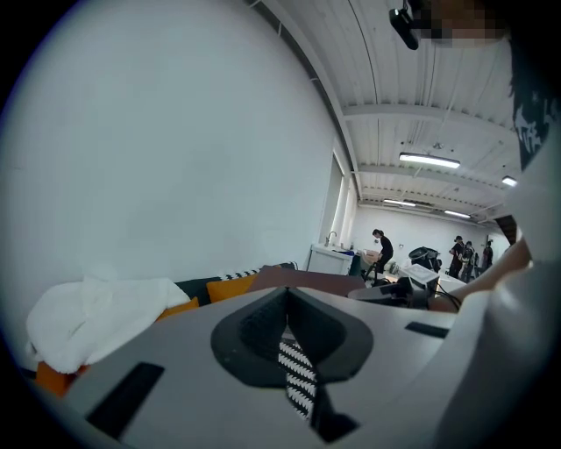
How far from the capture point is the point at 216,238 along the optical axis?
24.06 inches

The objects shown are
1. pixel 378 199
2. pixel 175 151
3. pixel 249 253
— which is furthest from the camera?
pixel 378 199

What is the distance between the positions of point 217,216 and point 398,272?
5875 mm

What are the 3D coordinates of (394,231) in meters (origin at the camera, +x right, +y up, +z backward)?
(4.588, -0.300, -4.360)

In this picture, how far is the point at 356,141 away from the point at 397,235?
14.223 feet

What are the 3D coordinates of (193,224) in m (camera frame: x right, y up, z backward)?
(-0.375, -0.002, -0.510)

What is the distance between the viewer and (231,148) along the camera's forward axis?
595mm

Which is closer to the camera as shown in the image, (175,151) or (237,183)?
(175,151)

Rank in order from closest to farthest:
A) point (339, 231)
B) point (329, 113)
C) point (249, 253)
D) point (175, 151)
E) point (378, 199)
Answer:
point (175, 151) < point (249, 253) < point (329, 113) < point (339, 231) < point (378, 199)

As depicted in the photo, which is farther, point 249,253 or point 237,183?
point 249,253

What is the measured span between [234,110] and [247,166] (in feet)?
1.037

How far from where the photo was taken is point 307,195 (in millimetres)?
1325

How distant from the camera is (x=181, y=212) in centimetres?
46.1

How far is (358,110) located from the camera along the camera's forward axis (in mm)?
1370

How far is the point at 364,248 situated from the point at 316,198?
4.679 meters

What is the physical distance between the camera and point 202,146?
477 millimetres

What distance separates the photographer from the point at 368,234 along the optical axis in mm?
4870

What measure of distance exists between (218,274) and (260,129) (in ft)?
2.880

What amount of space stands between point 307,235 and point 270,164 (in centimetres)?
90.3

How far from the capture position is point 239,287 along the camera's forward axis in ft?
1.915

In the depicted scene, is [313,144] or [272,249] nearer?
[272,249]

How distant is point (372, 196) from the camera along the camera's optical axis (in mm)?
4566

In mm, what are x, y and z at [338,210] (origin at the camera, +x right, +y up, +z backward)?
(1474, 346, -3193)
